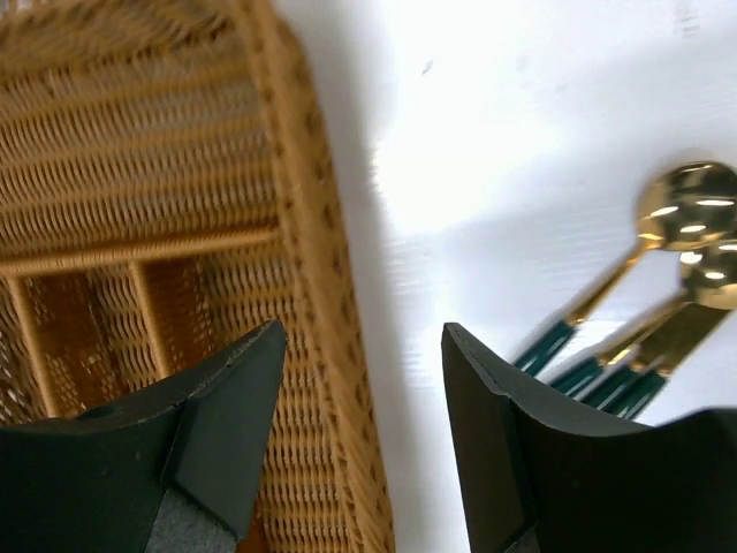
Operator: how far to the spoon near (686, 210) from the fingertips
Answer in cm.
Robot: approximately 17.6 cm
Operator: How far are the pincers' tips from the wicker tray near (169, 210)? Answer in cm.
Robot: approximately 18.4 cm
